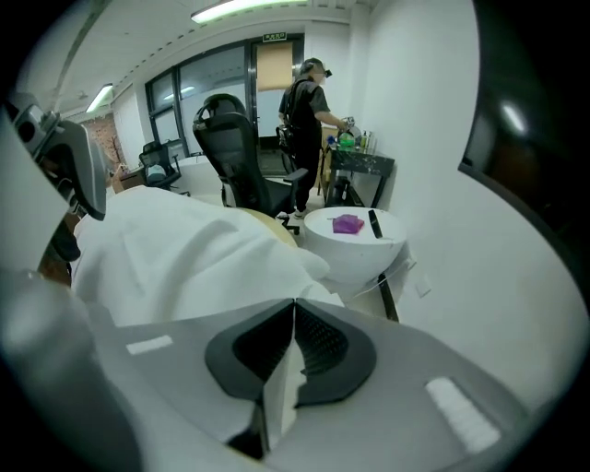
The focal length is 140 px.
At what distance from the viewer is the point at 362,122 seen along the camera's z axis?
4.503 ft

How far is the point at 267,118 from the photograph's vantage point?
200.7 cm

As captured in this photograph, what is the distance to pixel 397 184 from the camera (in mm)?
861

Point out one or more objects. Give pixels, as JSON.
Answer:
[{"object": "cloth", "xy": [185, 250]}, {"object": "person", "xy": [309, 102]}]

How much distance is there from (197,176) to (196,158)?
671mm

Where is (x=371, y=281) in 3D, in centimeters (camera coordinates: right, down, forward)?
(62.9, 41.4, 103.8)

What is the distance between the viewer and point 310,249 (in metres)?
0.97

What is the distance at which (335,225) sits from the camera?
32.79 inches

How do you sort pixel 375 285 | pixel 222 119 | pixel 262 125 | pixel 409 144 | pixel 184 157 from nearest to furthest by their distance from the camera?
pixel 222 119 < pixel 409 144 < pixel 375 285 < pixel 262 125 < pixel 184 157

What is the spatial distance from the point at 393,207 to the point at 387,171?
0.29 meters

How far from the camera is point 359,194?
4.914 ft

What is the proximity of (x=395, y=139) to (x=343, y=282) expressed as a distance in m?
1.20

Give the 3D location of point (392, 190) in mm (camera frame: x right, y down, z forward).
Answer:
(747, -322, 937)

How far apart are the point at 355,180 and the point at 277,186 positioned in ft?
3.46

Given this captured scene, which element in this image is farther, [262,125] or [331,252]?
[262,125]

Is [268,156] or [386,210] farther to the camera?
[268,156]

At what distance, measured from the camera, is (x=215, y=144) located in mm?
625

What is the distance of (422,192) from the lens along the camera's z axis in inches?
24.56
